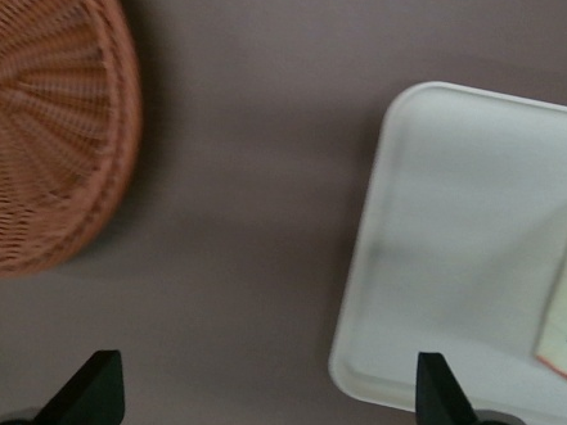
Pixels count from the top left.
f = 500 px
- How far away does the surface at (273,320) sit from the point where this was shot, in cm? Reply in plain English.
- The estimated depth of the surface at (273,320) from the camera is 41.9 centimetres.
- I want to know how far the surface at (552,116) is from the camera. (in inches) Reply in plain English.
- From the lens, the surface at (552,116) is about 12.9 inches away.
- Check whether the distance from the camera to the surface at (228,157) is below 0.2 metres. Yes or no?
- no
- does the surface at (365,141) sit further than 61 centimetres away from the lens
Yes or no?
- no
